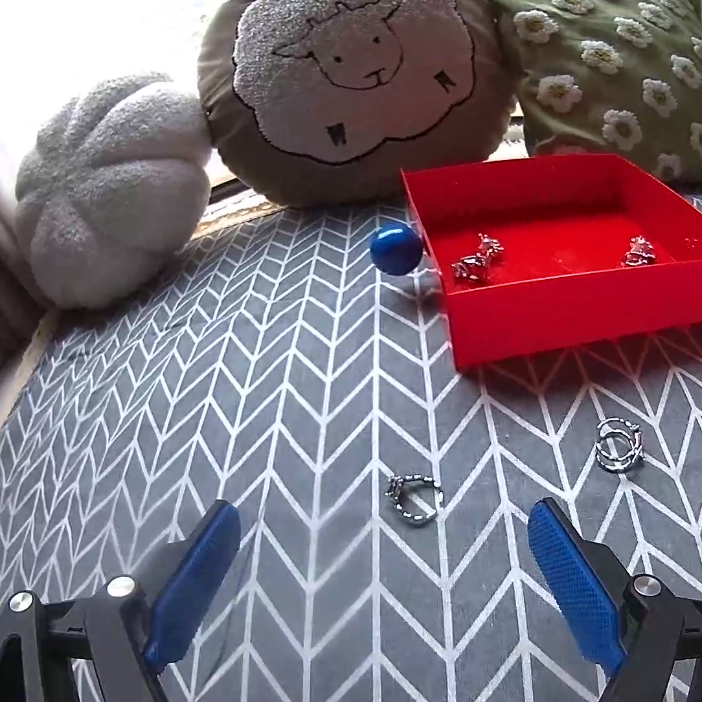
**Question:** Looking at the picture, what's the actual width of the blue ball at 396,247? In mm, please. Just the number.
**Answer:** 33

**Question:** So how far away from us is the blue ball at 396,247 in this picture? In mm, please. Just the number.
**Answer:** 236

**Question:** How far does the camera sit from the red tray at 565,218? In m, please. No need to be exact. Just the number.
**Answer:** 0.29

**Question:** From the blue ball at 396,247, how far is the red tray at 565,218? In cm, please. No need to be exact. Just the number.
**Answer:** 17

